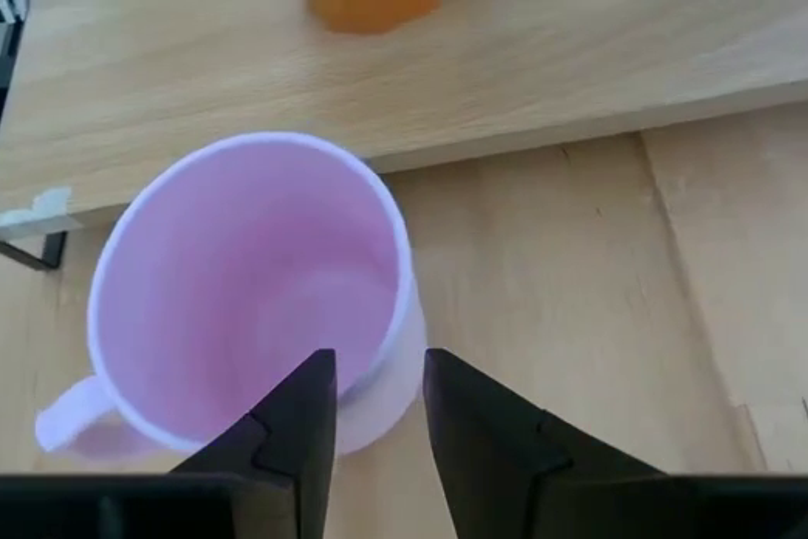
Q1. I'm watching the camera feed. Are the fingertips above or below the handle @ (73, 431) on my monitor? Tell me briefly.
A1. In the picture, the fingertips are above the handle @ (73, 431).

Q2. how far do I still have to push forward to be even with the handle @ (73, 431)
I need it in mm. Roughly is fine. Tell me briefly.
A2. Still 19 mm.

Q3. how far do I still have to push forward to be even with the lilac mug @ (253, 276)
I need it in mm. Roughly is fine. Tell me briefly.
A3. Still 81 mm.

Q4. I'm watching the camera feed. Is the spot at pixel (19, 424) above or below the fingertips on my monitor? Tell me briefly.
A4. The spot at pixel (19, 424) appears below the fingertips in the photo.

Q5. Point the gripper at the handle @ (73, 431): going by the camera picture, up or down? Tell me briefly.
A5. Go down to aim at the handle @ (73, 431).

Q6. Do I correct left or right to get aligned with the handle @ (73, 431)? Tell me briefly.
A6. left

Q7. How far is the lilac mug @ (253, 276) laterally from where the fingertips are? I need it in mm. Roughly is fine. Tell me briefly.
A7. Just about 43 mm to the left.

